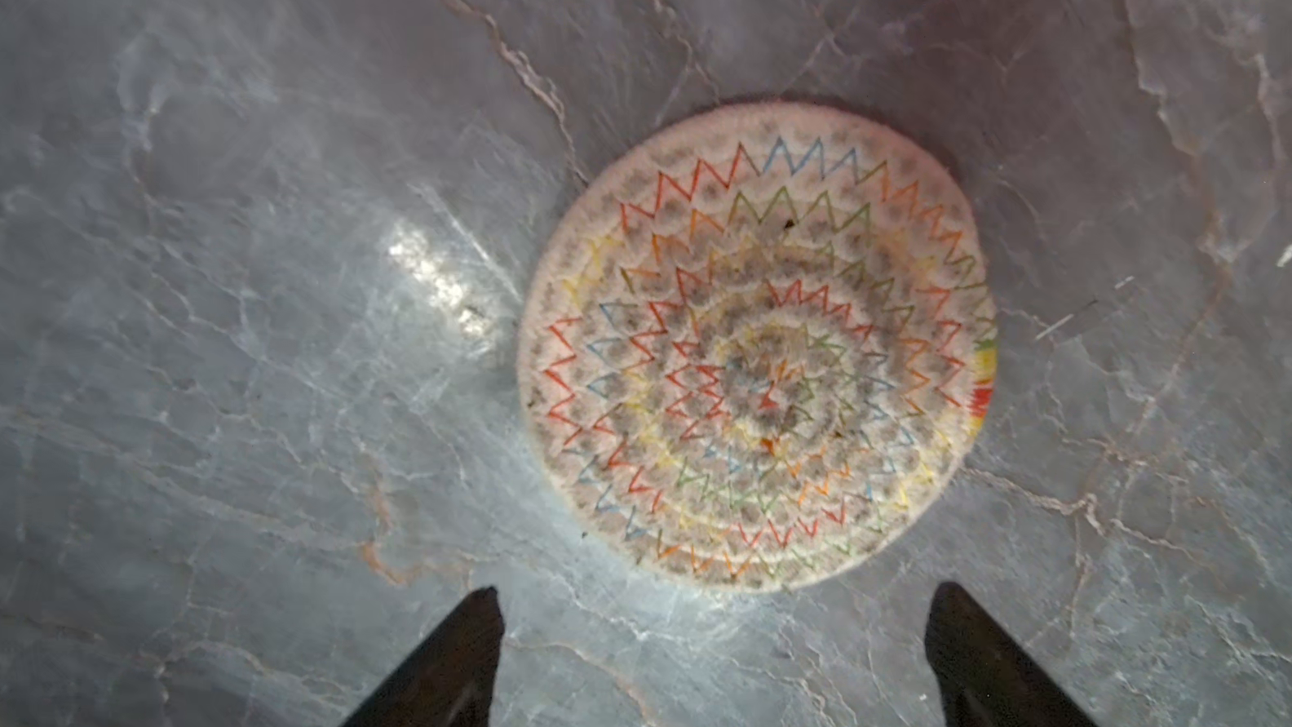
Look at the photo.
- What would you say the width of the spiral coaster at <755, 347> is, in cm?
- about 10.2 centimetres
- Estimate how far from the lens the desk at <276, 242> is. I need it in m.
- about 0.107 metres
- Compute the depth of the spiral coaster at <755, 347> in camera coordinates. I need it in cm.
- about 11.8 centimetres
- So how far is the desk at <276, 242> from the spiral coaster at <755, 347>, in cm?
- about 9.7 centimetres
